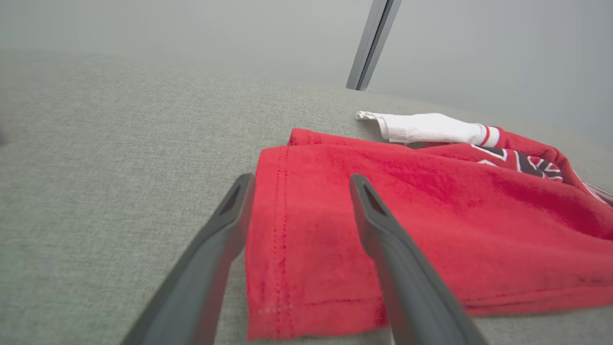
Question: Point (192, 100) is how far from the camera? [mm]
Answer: 250 millimetres.

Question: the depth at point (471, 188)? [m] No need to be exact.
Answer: 0.18 metres, roughly.

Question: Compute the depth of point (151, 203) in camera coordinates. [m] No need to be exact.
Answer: 0.15 metres or so.

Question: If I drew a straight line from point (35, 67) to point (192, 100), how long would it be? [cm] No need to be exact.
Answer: About 19 centimetres.

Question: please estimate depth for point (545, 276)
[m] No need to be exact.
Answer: It's 0.15 metres away.

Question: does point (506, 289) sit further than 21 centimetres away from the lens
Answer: No.

